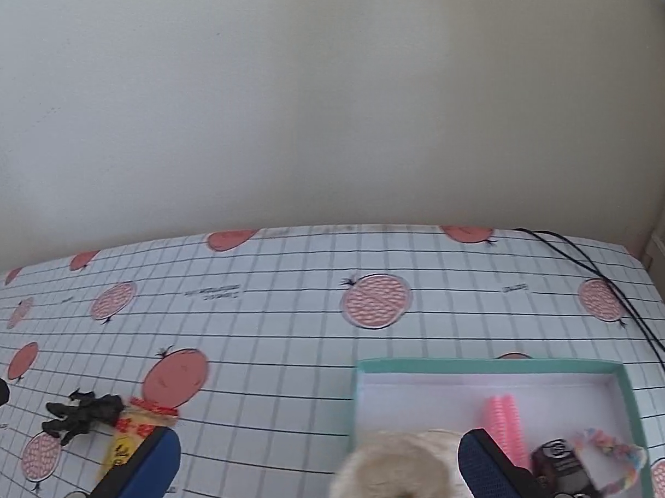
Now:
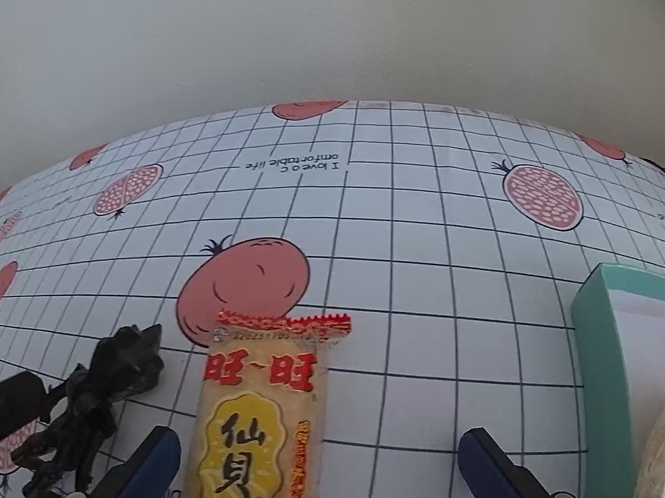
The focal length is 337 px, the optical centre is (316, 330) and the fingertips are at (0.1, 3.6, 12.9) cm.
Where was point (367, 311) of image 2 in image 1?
[232, 393]
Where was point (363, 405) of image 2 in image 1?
[221, 442]
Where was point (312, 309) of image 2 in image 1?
[206, 393]
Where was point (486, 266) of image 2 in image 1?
[306, 363]
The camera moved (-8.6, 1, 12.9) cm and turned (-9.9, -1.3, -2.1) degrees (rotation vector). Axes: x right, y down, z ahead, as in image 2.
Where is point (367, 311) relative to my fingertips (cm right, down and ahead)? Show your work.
Match in image 1: (232, 393)
Lens distortion: small
Without the rotation = (232, 393) rotated by (9.9, 1.3, 2.1) degrees = (240, 331)
Disparity in x = 240 - 367 = -127 px
Pixels from centre = 240 - 316 = -76 px
Depth = (focal length * move right - pixels from centre * move ahead) / disparity = (337 * (-8.6) - (-76) * 12.9) / (-127) = (-2898.2 - (-980.4)) / (-127) = -1917.8 / (-127) = 15.1 cm
Right of the camera = (x - centre x) * depth / focal length = (367 - 316) * 15.1 / 337 = 2.3 cm
Down from the camera = (y - centre y) * depth / focal length = (311 - 330) * 15.1 / 337 = -0.9 cm
From the fingertips = (right, down, depth) - fingertips = (2.3, -0.9, 15.1) - (0.1, 3.6, 12.9) = (2.2, -4.5, 2.2) cm
Between the fingers? no
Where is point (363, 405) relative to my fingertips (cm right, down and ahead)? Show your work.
Match in image 1: (221, 442)
Lens distortion: too large to triangulate
Depth ~ 12.7 cm
Right of the camera = (x - centre x) * depth / focal length = (363 - 316) * 12.7 / 337 = 1.8 cm
Down from the camera = (y - centre y) * depth / focal length = (405 - 330) * 12.7 / 337 = 2.8 cm
From the fingertips = (right, down, depth) - fingertips = (1.8, 2.8, 12.7) - (0.1, 3.6, 12.9) = (1.7, -0.8, -0.2) cm
Between the fingers? yes
